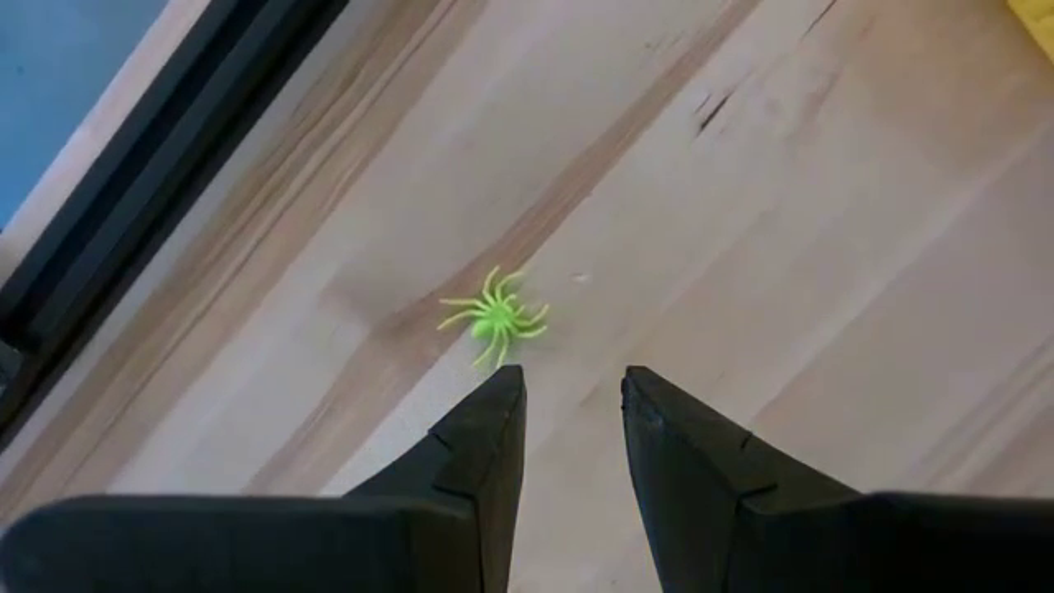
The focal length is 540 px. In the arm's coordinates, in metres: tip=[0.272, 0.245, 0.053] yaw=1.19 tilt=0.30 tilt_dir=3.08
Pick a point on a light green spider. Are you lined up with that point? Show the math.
Light green spider: pixel (499, 323)
Going straight down, the gripper lands at: (581, 347)
Offset right in the image: about -0.027 m
Offset up in the image: about 0.008 m
Image right, in the arm's axes = (cos(yaw), sin(yaw)) = (cos(1.19), sin(1.19)) = (0.372, 0.928)
Image up, in the arm's axes = (-sin(yaw), cos(yaw)) = (-0.928, 0.372)
Move = offset right * image right + offset up * image up = -0.027 * (0.372, 0.928) + 0.008 * (-0.928, 0.372) = (-0.017, -0.022) m
Target = tip + move = (0.272, 0.245) + (-0.017, -0.022) = (0.255, 0.223) m
Distance to move = sqrt((-0.017)^2 + (-0.022)^2) = 0.028 m
Lined up (within 0.02 m)? 0.028 >= 0.02, so no
